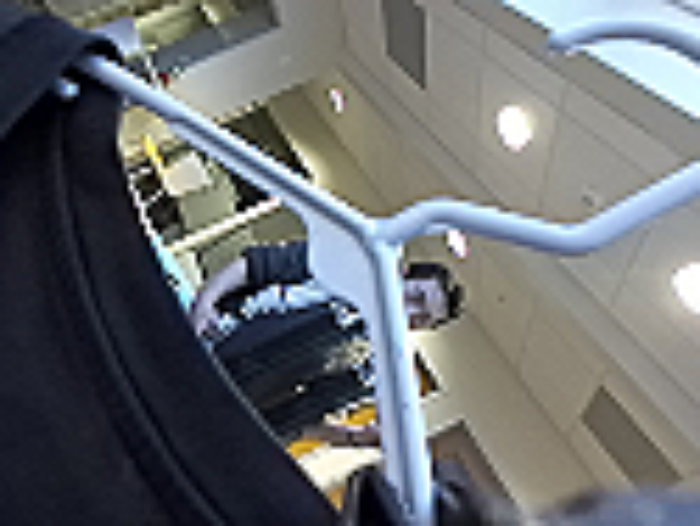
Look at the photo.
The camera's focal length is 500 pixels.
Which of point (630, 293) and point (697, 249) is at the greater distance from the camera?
point (630, 293)
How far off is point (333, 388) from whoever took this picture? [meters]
1.37 m
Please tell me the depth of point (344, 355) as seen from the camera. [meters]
1.32 m
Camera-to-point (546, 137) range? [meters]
2.72 m
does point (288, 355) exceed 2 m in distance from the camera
no
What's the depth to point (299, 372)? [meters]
1.32 m
